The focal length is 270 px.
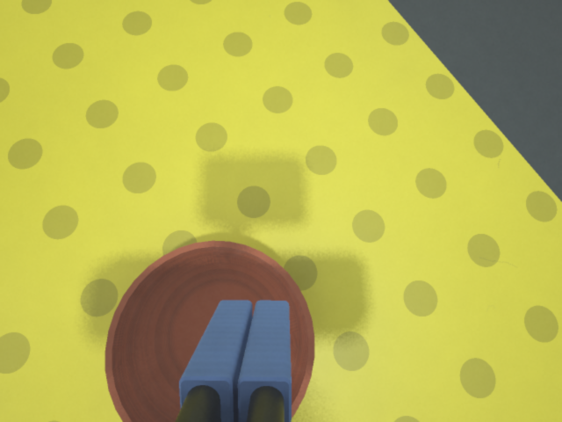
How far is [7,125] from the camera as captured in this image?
173 millimetres

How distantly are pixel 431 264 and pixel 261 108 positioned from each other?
0.481 ft

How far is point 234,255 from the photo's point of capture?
0.472ft

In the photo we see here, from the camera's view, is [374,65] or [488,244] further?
[374,65]

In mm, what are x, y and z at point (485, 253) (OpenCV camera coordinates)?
(126, 26, 169)

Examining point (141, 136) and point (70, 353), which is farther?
point (141, 136)

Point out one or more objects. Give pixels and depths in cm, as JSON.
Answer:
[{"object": "bowl", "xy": [181, 316], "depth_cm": 15.0}]

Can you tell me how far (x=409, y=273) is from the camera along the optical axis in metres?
0.164

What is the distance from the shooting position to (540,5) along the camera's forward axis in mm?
1044

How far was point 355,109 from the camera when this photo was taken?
186 mm

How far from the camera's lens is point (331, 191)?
0.567ft

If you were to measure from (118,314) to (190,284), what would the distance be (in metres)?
0.036

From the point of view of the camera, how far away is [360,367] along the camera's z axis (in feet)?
0.500

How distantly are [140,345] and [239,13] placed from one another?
223 mm

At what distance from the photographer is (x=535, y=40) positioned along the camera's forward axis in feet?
3.310

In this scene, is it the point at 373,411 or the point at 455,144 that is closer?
the point at 373,411

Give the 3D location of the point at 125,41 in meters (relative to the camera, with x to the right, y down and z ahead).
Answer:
(-0.108, -0.118, 0.189)

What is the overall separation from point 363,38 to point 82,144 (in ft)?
0.671
